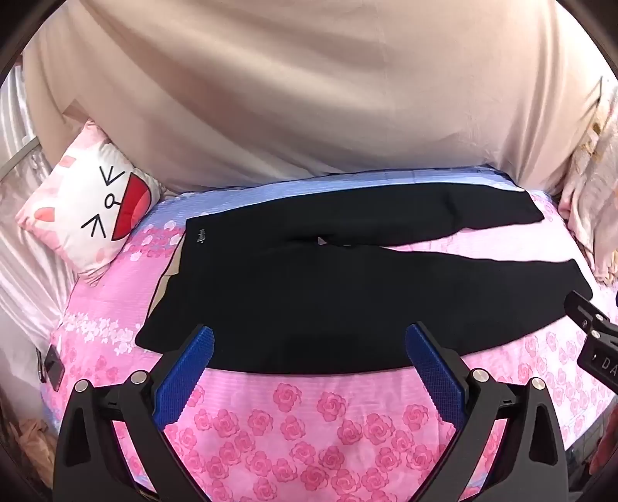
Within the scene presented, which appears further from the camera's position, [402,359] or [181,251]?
[181,251]

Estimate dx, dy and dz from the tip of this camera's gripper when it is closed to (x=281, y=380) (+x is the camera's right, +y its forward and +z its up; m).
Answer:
(-0.037, 0.152, -0.124)

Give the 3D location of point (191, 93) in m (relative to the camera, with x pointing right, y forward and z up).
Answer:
(-0.230, 0.338, 0.321)

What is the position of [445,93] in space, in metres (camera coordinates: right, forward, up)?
(0.241, 0.297, 0.295)

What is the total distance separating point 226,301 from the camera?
1.187 feet

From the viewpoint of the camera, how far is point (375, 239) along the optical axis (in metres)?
0.408

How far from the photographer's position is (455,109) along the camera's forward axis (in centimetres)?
32.0

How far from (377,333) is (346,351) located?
49 millimetres

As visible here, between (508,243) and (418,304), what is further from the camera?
(508,243)

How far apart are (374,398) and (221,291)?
0.282m

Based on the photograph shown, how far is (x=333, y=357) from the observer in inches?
11.43

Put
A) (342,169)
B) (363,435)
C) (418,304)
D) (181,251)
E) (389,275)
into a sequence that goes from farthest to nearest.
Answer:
(342,169) → (181,251) → (389,275) → (418,304) → (363,435)

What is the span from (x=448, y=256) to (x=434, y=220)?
0.088 meters

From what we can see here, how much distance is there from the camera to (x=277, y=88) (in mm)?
318

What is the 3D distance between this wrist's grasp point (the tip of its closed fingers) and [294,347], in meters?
0.195

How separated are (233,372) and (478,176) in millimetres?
708

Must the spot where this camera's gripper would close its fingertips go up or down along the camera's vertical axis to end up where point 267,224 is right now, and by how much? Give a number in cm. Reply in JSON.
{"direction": "up", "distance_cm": 10.4}

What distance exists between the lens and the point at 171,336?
0.327 m

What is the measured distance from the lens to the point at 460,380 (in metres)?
0.063

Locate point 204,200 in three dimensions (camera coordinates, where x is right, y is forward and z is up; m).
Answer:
(-0.286, 0.589, 0.160)

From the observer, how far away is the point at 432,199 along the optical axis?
45.4 cm

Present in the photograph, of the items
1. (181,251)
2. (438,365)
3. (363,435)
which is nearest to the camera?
(438,365)

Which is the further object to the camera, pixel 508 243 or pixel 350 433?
pixel 508 243

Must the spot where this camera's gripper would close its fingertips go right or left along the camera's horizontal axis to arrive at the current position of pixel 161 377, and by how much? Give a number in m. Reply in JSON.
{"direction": "left", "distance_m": 0.054}

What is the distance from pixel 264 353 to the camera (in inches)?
11.99

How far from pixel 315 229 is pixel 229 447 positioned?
363 millimetres

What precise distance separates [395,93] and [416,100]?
1.65 inches
